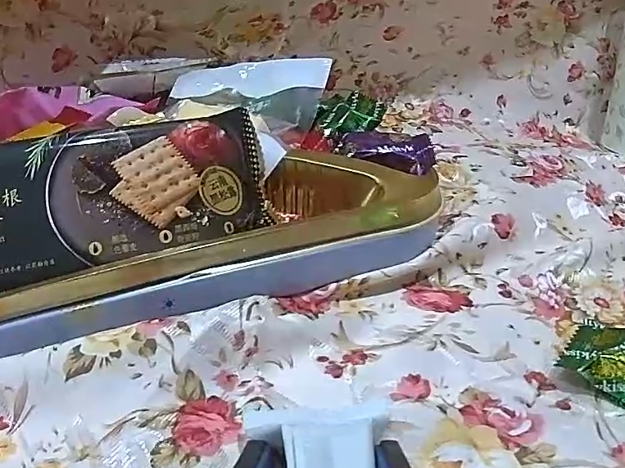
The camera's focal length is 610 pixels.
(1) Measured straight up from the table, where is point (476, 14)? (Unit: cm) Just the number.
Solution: 7.4
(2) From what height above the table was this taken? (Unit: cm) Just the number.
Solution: 13.9
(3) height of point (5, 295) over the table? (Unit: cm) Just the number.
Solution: 2.9
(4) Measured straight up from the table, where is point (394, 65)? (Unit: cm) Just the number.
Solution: 3.2
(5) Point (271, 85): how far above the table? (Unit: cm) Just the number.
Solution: 5.2
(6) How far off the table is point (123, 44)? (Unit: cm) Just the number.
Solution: 6.1
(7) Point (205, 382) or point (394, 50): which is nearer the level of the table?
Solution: point (205, 382)
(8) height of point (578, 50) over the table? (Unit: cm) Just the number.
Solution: 5.3
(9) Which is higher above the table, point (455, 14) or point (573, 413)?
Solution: point (455, 14)
